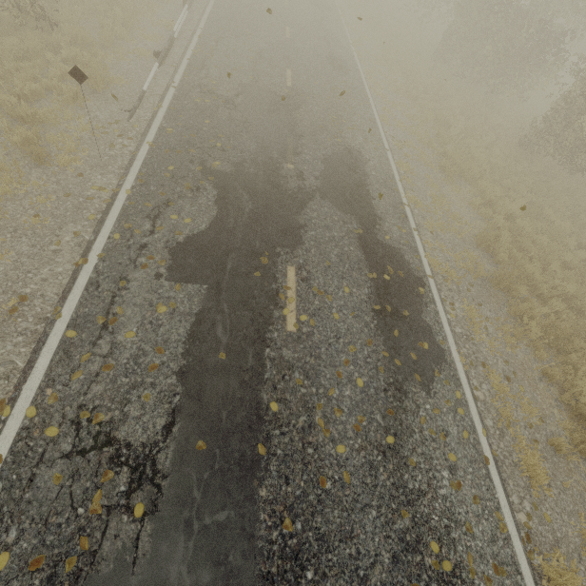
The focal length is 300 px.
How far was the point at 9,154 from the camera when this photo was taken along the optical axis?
647 centimetres

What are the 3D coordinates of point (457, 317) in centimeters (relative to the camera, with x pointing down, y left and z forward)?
(58, -393, 724)

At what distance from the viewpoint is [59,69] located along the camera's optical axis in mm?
8161

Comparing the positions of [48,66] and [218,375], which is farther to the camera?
[48,66]

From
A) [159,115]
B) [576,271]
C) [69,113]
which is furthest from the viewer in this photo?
[576,271]

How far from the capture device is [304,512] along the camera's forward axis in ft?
13.6

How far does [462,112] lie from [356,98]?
664 cm

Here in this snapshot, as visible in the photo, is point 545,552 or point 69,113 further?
point 69,113

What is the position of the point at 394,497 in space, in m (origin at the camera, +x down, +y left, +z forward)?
(3.02, -1.50, 4.53)

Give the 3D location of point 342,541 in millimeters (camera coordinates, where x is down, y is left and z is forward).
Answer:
(3287, -662, 4067)

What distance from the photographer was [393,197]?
29.7ft

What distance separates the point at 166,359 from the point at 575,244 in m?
13.3

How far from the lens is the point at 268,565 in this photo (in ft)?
12.3

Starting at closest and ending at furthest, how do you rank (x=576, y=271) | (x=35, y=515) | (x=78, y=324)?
(x=35, y=515) → (x=78, y=324) → (x=576, y=271)

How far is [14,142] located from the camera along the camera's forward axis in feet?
21.7

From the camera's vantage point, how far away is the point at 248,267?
6.12m

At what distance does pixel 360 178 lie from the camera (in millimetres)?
9047

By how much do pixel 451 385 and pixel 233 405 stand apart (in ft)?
13.8

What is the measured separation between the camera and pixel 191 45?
1116 centimetres

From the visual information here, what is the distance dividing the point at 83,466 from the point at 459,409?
19.7ft

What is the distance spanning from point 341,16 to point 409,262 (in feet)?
65.4

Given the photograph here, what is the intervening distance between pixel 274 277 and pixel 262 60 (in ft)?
34.2

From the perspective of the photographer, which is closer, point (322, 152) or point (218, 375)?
point (218, 375)
